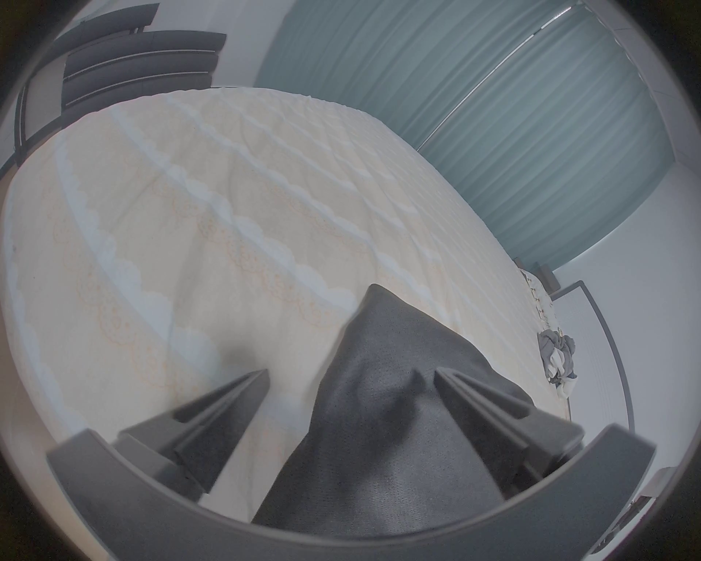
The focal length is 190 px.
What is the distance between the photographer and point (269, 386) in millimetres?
79

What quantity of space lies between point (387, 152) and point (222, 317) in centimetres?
56.9

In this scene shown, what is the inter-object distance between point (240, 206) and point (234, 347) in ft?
0.315

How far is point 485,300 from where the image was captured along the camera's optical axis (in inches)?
12.55

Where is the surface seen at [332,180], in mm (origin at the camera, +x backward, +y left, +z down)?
(-205, 21, -116)

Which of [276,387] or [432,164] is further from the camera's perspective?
[432,164]

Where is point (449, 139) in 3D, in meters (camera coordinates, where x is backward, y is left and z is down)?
(-1.081, -0.722, -1.026)

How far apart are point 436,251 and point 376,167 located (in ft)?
0.630

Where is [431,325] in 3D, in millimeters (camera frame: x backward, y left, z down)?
(-161, -74, 41)

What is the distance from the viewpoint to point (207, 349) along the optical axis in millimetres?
71

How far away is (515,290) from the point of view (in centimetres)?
63.1

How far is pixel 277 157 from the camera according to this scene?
17.2 centimetres

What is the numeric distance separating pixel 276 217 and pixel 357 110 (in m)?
1.022

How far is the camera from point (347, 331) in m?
0.121

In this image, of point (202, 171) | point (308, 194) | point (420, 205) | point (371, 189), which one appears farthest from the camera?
point (420, 205)

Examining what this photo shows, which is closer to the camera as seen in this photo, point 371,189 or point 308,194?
point 308,194

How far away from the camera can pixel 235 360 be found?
7.6cm

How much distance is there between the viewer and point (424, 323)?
0.156m

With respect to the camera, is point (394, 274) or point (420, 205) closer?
point (394, 274)

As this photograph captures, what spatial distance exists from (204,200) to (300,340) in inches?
4.43

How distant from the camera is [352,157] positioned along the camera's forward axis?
284mm

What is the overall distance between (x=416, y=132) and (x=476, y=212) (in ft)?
2.611

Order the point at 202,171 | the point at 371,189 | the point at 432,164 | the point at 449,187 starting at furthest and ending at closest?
the point at 432,164, the point at 449,187, the point at 371,189, the point at 202,171
